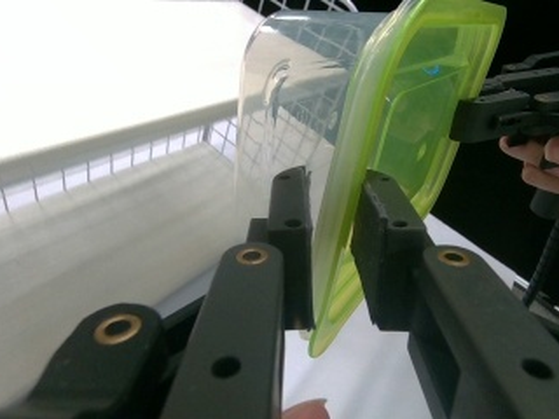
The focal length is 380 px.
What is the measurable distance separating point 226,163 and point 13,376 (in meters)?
0.321

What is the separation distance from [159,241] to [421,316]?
34.2cm

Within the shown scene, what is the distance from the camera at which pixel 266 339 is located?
0.186 ft

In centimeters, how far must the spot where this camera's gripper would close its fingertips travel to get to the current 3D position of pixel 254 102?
8.5

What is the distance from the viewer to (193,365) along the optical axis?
53 millimetres

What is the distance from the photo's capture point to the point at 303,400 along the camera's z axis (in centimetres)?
32.7

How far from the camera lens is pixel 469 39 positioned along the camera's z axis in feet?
0.555

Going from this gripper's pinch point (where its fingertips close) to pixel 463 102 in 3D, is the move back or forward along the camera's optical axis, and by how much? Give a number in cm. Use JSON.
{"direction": "forward", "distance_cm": 8.0}

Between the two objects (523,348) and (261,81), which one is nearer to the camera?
(523,348)

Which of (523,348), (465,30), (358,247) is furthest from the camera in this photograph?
(465,30)

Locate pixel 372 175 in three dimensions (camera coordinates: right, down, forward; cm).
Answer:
(2.7, -1.0, 10.9)

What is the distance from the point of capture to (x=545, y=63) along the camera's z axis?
0.229m

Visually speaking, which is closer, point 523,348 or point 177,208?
point 523,348

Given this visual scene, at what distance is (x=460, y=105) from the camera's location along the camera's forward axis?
0.621 ft

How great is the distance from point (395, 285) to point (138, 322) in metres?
0.054

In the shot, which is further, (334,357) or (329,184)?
(334,357)

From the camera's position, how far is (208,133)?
1.805ft

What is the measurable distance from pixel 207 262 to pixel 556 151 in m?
0.306

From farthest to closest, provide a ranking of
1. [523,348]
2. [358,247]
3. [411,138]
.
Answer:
[411,138], [358,247], [523,348]

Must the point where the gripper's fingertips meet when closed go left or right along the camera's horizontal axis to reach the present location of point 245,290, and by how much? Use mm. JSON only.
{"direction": "left", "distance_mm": 18}

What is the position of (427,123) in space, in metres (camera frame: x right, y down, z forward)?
(0.077, -0.045, 0.191)

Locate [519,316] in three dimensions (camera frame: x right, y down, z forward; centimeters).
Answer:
(3.9, 1.8, 5.9)

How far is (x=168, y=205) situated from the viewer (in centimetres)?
42.6

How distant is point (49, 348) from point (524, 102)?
13.83 inches

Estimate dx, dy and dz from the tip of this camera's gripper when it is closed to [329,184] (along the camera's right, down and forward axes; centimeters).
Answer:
(0.2, -0.3, -0.1)

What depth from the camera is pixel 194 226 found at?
415 mm

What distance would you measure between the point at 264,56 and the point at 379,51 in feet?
0.301
